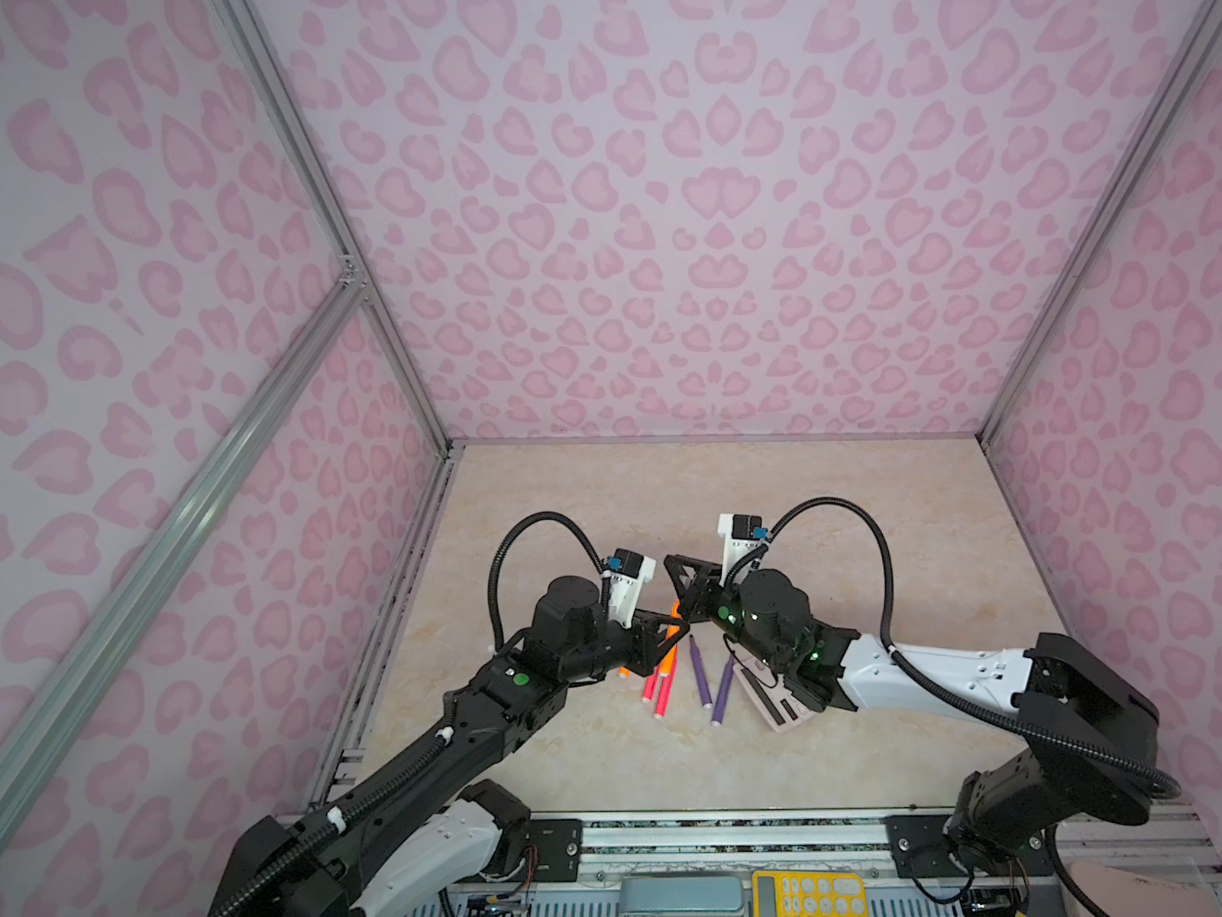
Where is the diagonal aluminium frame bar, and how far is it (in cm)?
(344, 293), 89.4 cm
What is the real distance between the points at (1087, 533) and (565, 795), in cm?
94.5
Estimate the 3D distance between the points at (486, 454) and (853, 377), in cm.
78.0
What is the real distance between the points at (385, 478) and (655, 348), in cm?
56.5
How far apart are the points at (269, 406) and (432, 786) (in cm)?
53.4
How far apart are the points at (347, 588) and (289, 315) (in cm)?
43.5
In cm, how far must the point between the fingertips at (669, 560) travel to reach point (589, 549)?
13.5
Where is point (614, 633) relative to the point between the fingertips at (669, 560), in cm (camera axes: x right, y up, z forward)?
-6.3, -7.6, -9.7
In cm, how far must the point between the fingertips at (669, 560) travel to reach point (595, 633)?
15.7
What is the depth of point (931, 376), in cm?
115.0
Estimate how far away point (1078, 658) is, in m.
0.471
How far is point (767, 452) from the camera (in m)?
1.212
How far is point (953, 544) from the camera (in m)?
1.061
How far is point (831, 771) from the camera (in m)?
0.813
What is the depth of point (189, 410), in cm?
65.8
